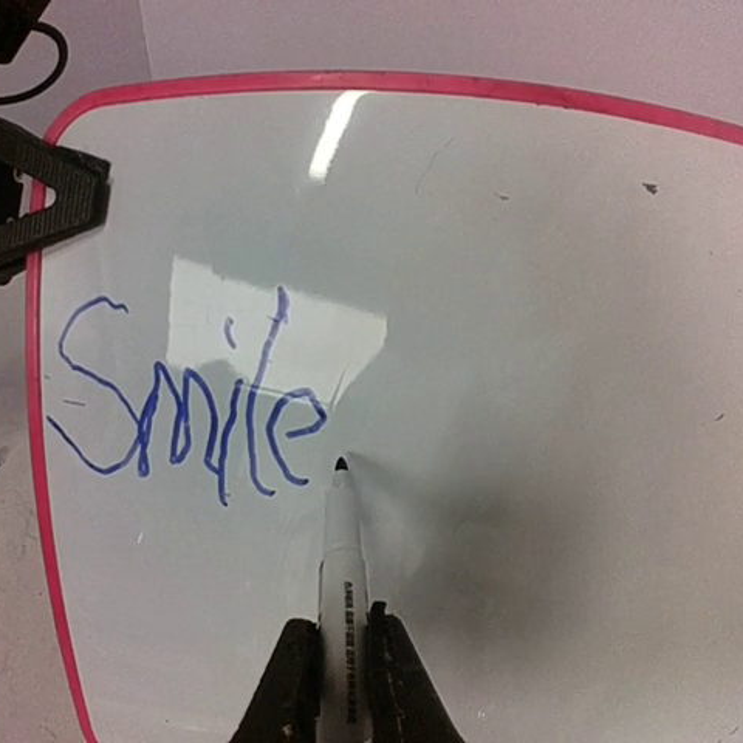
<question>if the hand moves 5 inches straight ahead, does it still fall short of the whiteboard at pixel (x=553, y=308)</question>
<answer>No</answer>
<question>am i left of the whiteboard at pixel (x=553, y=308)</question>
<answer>Yes</answer>
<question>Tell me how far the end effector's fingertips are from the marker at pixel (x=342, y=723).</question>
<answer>2.4 centimetres</answer>
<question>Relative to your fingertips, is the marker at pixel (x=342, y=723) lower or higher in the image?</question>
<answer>Lower</answer>
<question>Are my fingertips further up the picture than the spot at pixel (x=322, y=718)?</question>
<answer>Yes</answer>
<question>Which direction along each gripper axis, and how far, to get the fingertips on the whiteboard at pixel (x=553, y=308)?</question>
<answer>5.2 centimetres to the right; 4.6 centimetres up; 5.9 centimetres forward</answer>
